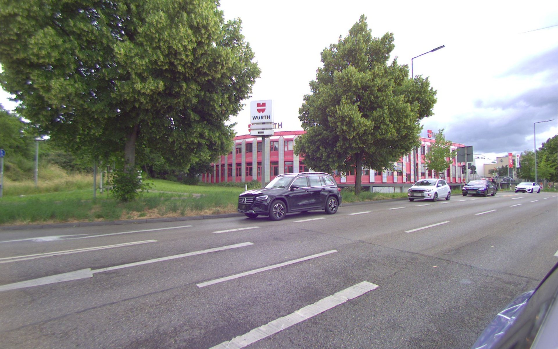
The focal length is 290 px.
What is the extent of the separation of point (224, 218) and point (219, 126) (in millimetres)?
4118

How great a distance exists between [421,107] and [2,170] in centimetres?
3145

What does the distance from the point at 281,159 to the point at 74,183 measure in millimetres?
23978

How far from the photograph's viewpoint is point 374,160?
21.0 m

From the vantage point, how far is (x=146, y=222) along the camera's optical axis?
1014 centimetres

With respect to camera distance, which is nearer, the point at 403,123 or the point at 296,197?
the point at 296,197

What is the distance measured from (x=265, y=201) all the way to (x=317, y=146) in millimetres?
10159

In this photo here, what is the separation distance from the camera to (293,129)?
40416mm

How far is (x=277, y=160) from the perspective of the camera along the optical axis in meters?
40.6

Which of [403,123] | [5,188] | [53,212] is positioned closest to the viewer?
[53,212]

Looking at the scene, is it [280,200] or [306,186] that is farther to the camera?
[306,186]

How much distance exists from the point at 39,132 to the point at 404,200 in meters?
19.1

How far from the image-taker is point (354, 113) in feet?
52.2

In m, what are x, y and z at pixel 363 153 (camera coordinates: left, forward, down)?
(-6.20, 20.32, -1.21)

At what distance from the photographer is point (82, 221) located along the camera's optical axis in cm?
977

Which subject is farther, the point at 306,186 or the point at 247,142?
the point at 247,142

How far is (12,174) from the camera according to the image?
2275 centimetres

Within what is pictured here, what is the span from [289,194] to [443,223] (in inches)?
196

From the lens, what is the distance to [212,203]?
12.5m

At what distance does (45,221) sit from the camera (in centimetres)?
947

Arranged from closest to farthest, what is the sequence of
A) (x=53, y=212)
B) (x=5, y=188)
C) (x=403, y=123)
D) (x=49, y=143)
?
(x=53, y=212), (x=49, y=143), (x=403, y=123), (x=5, y=188)

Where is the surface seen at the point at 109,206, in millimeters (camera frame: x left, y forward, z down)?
(6385, 11110, 1288)

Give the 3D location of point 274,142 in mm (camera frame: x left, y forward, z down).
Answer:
(116, 41047, -3884)
